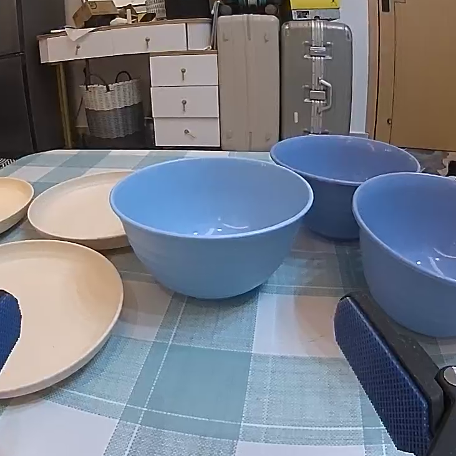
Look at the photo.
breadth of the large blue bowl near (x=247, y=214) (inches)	5
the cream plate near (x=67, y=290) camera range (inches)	14
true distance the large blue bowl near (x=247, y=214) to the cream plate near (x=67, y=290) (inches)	8
